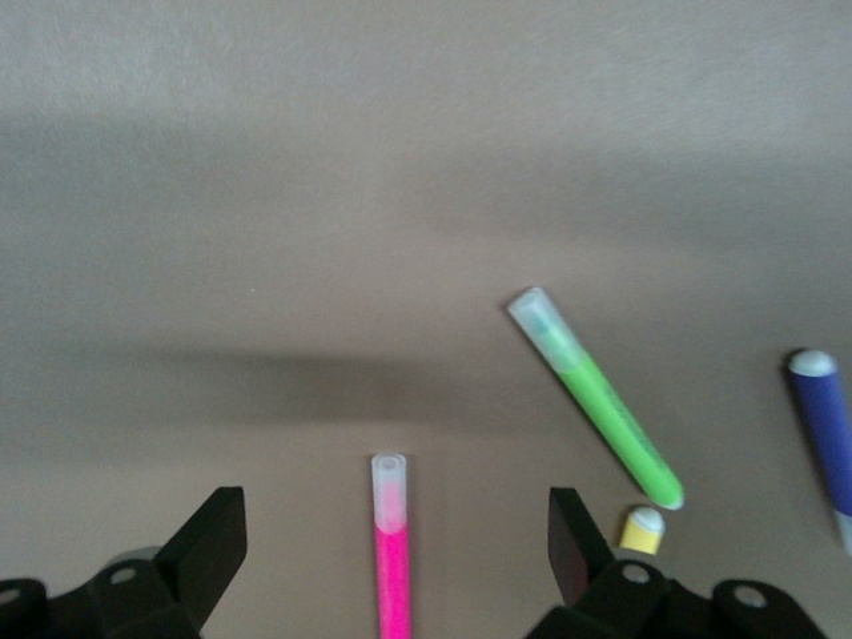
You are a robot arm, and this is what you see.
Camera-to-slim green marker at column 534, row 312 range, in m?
0.211 meters
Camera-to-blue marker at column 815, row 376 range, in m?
0.223 meters
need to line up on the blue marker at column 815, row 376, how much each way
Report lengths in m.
0.178 meters right; 0.035 meters up
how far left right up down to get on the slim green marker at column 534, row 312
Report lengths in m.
0.053 meters right; 0.063 meters up
